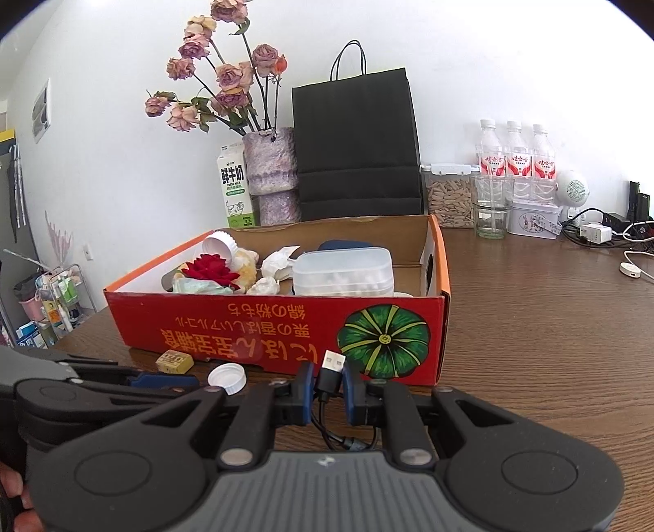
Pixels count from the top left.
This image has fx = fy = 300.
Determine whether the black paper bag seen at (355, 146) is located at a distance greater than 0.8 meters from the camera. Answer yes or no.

no

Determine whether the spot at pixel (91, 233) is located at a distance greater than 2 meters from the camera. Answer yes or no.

no

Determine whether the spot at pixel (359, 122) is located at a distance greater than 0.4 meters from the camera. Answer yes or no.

yes

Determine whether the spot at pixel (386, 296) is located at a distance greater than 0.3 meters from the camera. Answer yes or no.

no

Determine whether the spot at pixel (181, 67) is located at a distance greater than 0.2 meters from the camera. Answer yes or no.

yes

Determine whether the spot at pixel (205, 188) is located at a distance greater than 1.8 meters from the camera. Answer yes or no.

no

